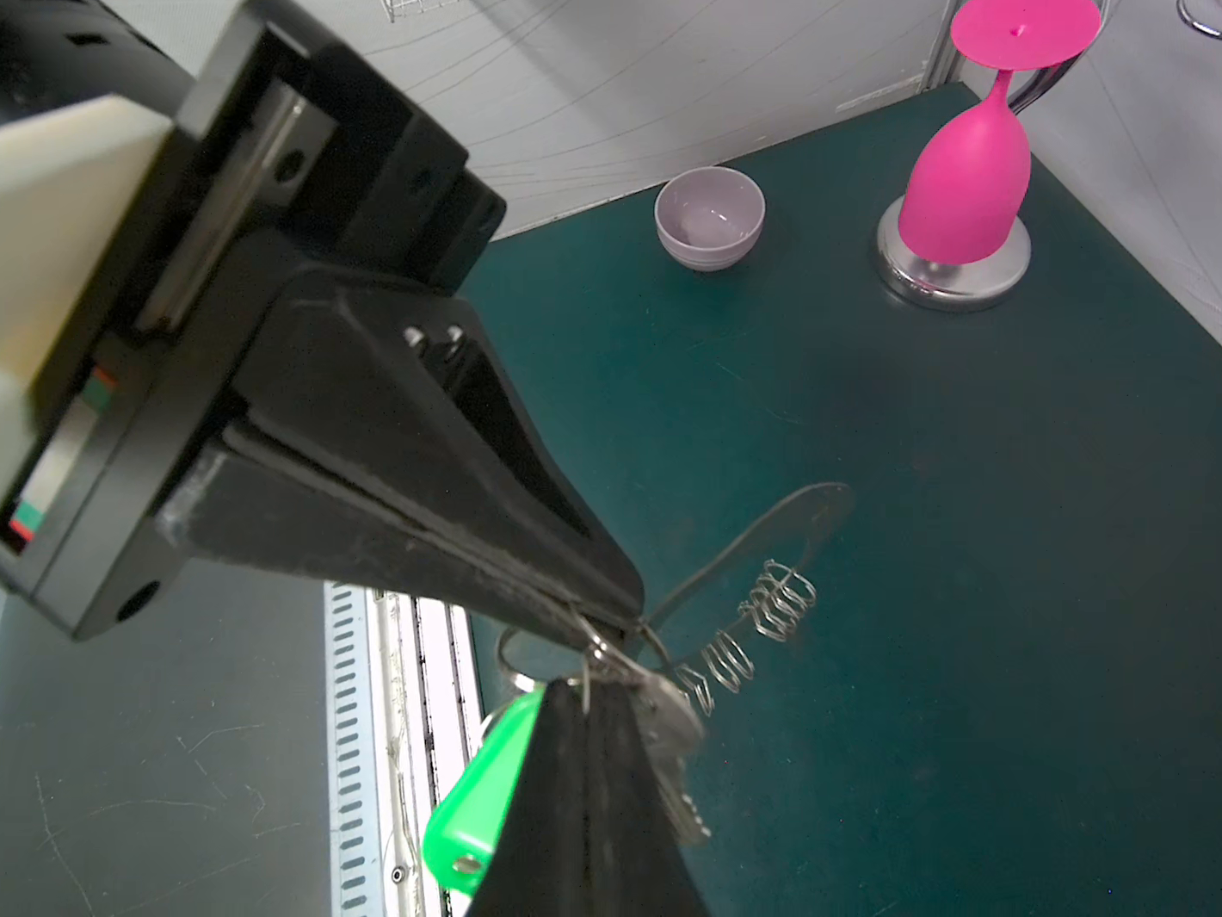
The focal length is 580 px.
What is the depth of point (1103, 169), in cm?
64.1
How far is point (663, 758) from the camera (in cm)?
10.2
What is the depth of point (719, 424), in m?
0.578
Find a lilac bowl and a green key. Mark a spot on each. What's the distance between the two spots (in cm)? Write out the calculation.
Lilac bowl: pixel (706, 212), depth ≈ 70.5 cm
Green key: pixel (465, 825), depth ≈ 9.5 cm
Difference in the image plane ≈ 31.7 cm
Depth difference = 70.5 − 9.5 = 61.0 cm
Total distance = √(difference in the image plane² + depth difference²) = √(31.7² + 61.0²) = 68.7 cm
